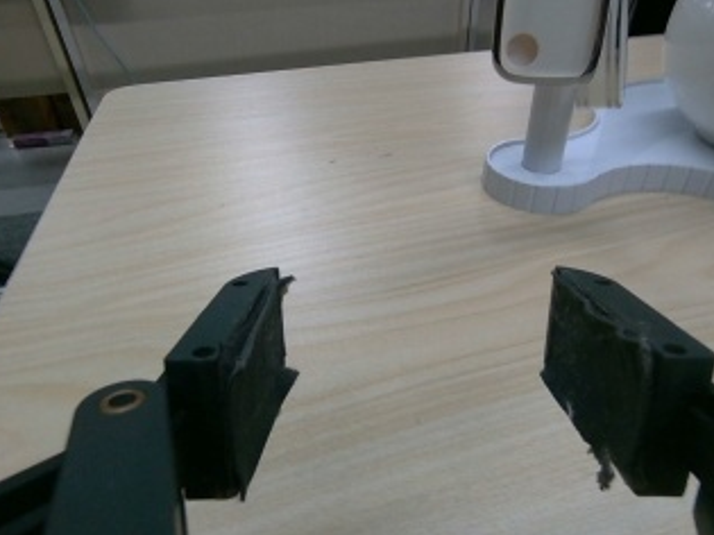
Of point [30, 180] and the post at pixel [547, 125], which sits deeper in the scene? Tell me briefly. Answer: Probably point [30, 180].
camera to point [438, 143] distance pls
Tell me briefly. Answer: About 31.1 centimeters from the camera.
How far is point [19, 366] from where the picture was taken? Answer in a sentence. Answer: It's roughly 16.6 centimeters from the lens.
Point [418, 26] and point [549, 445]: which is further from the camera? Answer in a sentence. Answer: That's point [418, 26].
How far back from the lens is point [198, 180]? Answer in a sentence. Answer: It's 27.2 centimeters away.
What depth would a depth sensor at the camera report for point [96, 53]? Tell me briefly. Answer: Looks like 148.6 centimeters.
